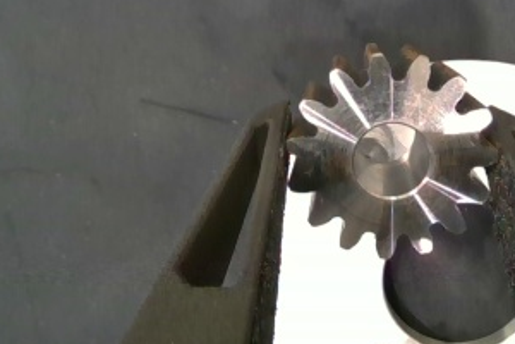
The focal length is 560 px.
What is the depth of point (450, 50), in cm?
17.3
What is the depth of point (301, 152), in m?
0.112
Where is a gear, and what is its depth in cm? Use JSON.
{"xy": [395, 150], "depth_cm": 11.1}
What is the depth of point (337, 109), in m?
0.111
